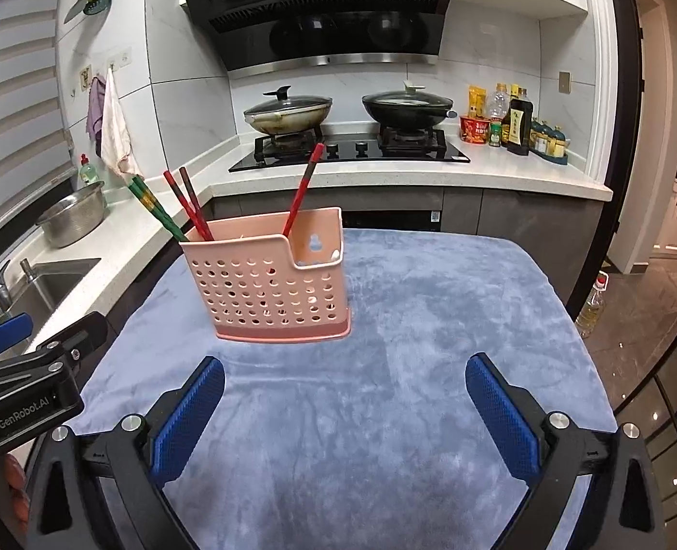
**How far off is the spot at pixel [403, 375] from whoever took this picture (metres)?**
0.303

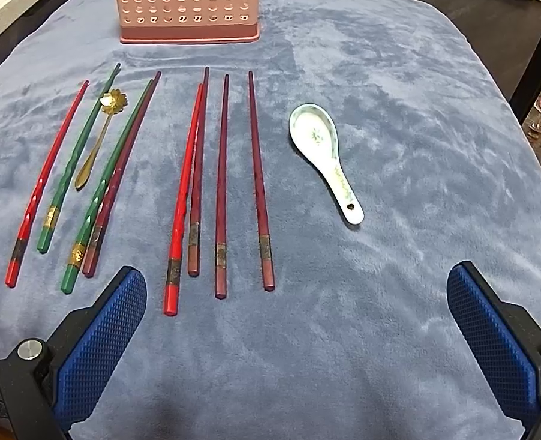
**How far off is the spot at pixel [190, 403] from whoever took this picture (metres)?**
0.198

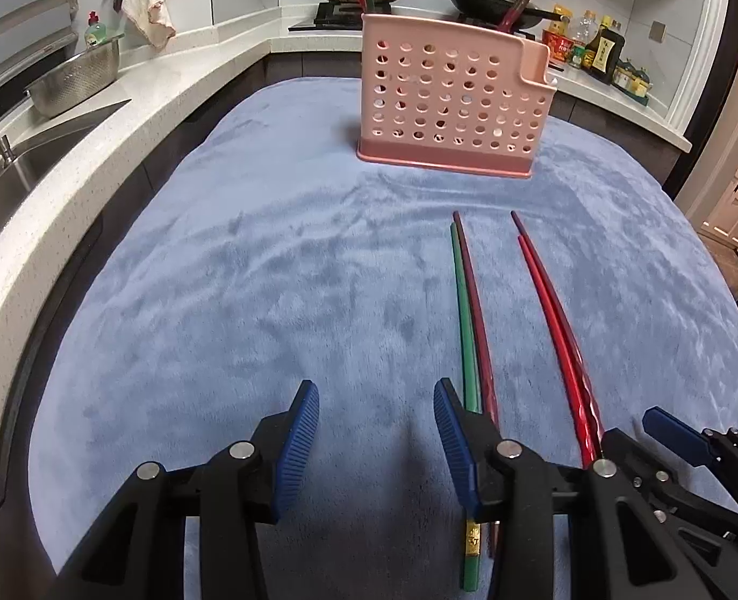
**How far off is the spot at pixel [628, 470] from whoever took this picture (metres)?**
0.108

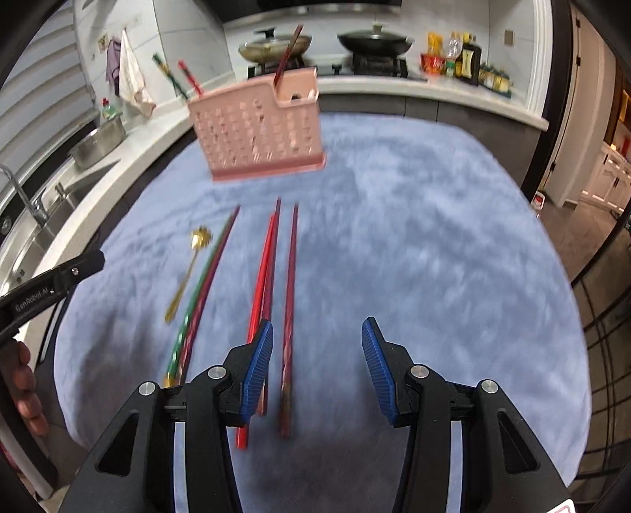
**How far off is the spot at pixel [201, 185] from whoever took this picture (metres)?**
0.356

